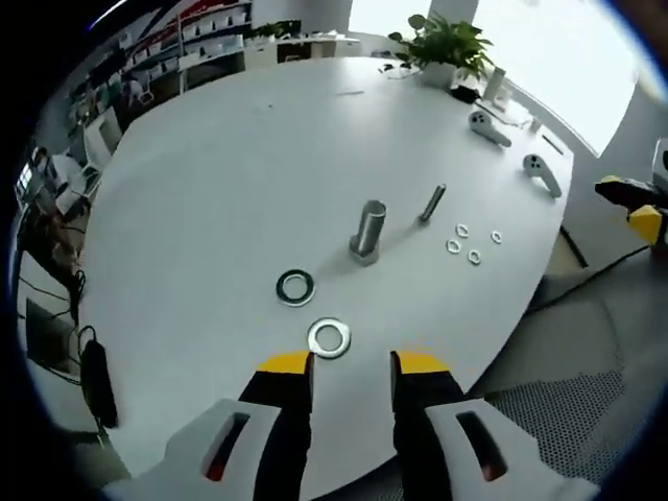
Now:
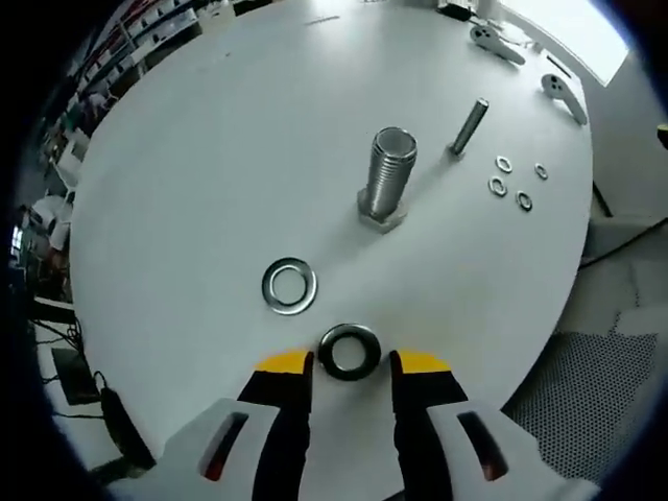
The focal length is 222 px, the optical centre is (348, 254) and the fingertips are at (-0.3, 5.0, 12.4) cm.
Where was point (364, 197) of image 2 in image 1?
[355, 241]
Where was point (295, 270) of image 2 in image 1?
[302, 279]
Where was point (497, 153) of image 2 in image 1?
[458, 222]
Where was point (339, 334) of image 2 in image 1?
[324, 325]
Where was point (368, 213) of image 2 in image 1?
[356, 250]
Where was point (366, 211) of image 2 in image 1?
[355, 249]
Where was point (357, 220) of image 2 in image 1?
[347, 253]
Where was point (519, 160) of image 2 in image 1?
[477, 228]
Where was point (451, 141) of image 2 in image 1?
[421, 212]
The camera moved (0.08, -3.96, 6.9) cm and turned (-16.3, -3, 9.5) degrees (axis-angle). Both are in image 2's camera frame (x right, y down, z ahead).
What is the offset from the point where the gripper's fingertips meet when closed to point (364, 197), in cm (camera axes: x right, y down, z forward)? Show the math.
In image 1: (355, 241)
Lens distortion: small
Without the rotation = (355, 241) rotated by (16.3, 3, -9.5) degrees = (360, 173)
Shift in y = 173 - 197 = -24 px
Pixels from centre = 173 - 254 = -81 px
Depth = (focal length * move down - pixels from centre * move ahead) / shift = (222 * (-3.96) - (-81) * 6.9) / (-24) = (-879.12 - (-558.9)) / (-24) = -320.22 / (-24) = 13.3 cm
Right of the camera = (x - centre x) * depth / focal length = (364 - 348) * 13.3 / 222 = 1.0 cm
Down from the camera = (y - centre y) * depth / focal length = (197 - 254) * 13.3 / 222 = -3.4 cm
Offset = (right, down, depth) - fingertips = (1.0, -3.4, 13.3) - (-0.3, 5.0, 12.4) = (1.3, -8.4, 0.9) cm
Between the fingers? no
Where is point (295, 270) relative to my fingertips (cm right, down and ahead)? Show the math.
In image 1: (302, 279)
Lens distortion: small
Without the rotation = (302, 279) rotated by (16.3, 3, -9.5) degrees = (313, 222)
Shift in y = 222 - 270 = -48 px
Pixels from centre = 222 - 254 = -32 px
Depth = (focal length * move down - pixels from centre * move ahead) / shift = (222 * (-3.96) - (-32) * 6.9) / (-48) = (-879.12 - (-220.8)) / (-48) = -658.32 / (-48) = 13.7 cm
Right of the camera = (x - centre x) * depth / focal length = (295 - 348) * 13.7 / 222 = -3.3 cm
Down from the camera = (y - centre y) * depth / focal length = (270 - 254) * 13.7 / 222 = 1.0 cm
Offset = (right, down, depth) - fingertips = (-3.3, 1.0, 13.7) - (-0.3, 5.0, 12.4) = (-3.0, -4.0, 1.3) cm
Between the fingers? no
